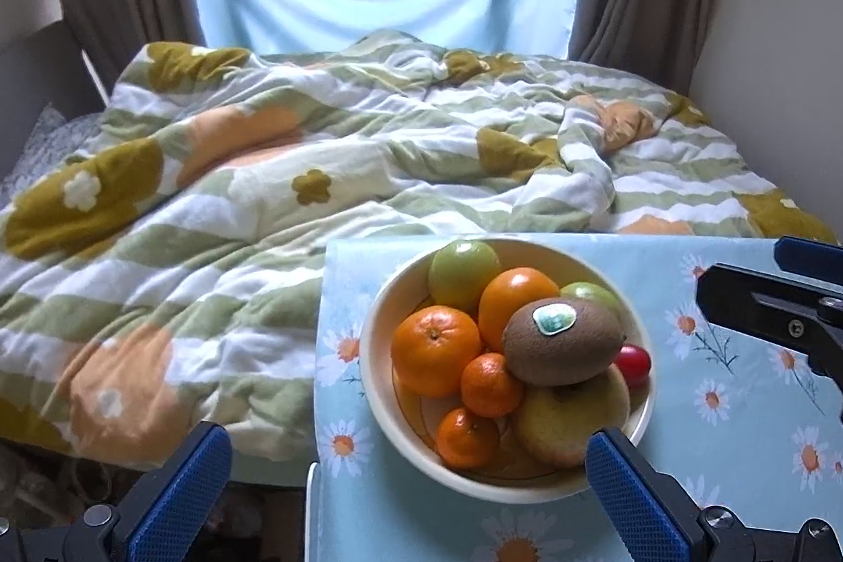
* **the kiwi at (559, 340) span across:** 45mm
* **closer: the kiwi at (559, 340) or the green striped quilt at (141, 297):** the kiwi
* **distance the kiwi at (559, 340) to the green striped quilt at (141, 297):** 611mm
